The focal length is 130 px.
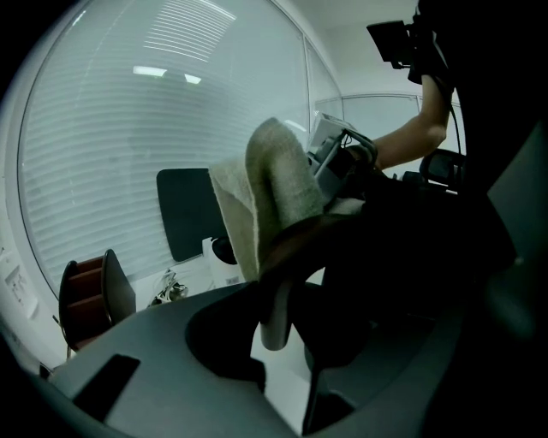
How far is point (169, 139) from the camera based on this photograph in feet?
0.833

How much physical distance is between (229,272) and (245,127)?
1.603 feet

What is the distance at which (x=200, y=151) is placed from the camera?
0.330 meters

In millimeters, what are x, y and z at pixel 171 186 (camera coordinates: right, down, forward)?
(-240, -76, 252)

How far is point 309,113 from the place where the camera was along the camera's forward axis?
73.9 cm

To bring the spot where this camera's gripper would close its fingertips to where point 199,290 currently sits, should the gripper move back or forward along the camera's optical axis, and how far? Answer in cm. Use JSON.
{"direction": "forward", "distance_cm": 12.6}

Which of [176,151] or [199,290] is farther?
[176,151]

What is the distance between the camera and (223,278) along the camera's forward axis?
0.218m

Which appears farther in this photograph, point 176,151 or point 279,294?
point 176,151

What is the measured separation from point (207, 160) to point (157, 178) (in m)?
0.169

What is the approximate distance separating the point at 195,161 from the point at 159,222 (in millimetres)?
200

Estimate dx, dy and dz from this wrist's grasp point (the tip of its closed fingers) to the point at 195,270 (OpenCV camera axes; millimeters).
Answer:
(-211, 81, 182)

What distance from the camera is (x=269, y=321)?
0.090 metres

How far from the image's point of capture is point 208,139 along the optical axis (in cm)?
33.5

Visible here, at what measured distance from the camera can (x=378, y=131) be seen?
4.306 ft

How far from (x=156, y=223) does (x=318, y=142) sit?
40.1 centimetres

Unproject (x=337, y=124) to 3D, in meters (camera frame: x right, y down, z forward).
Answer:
(0.082, -0.122, 0.134)

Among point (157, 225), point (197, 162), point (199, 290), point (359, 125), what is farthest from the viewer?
point (359, 125)

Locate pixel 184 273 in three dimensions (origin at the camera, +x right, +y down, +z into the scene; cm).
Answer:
(-22.8, 13.9, 27.7)

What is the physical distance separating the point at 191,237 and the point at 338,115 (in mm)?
2048

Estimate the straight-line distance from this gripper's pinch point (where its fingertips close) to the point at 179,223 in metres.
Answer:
0.303

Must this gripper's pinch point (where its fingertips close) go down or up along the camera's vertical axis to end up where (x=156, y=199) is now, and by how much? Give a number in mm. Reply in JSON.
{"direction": "up", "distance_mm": 101}

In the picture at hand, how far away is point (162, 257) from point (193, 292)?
6.00 inches

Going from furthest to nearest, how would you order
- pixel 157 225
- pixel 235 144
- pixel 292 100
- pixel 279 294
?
1. pixel 292 100
2. pixel 235 144
3. pixel 157 225
4. pixel 279 294

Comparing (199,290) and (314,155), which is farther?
(199,290)

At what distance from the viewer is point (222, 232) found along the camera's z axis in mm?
393

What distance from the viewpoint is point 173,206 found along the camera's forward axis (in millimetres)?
264
